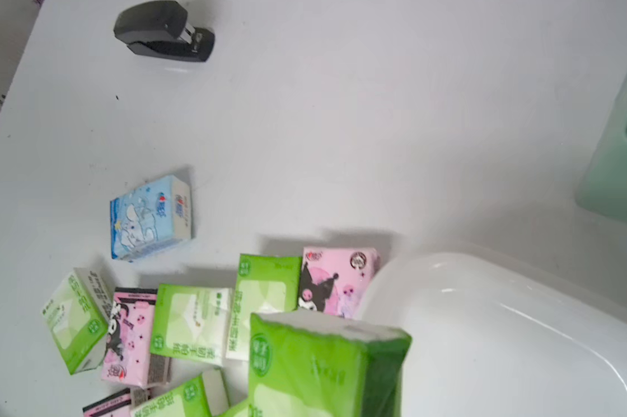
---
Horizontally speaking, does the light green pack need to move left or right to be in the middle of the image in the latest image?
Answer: right
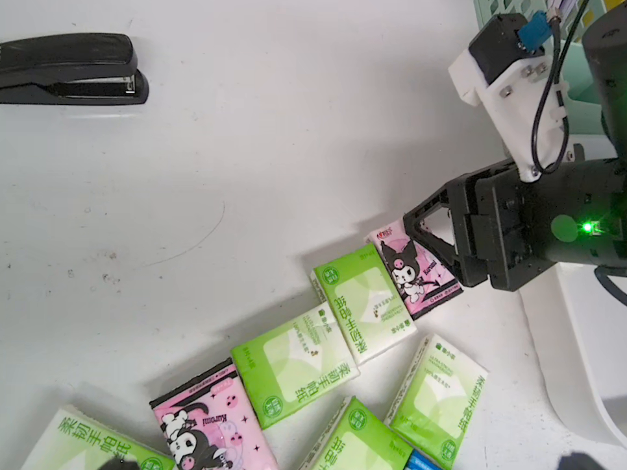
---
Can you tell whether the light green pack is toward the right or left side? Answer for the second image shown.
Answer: right
